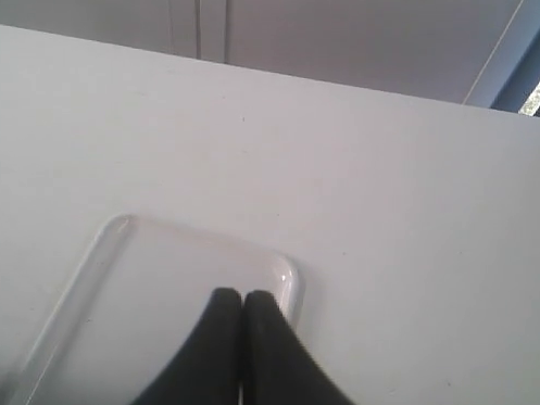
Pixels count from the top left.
### please estimate depth for the white tray at column 113, row 312
Use cm.
Seen from the camera, the white tray at column 113, row 312 lies at a depth of 46.8 centimetres.

### Now find how far the spot at pixel column 447, row 96 is from the white tray at column 113, row 312. Use cm.
Going straight from the white tray at column 113, row 312 to the spot at pixel column 447, row 96 covers 70.9 centimetres.

### Tell me if the spot at pixel column 26, row 389 is nearer to the camera than 30 centimetres.
Nope.

### Given the spot at pixel column 447, row 96 and the spot at pixel column 369, row 232, return the one closer to the camera.
The nearer to the camera, of the spot at pixel column 447, row 96 and the spot at pixel column 369, row 232, is the spot at pixel column 369, row 232.

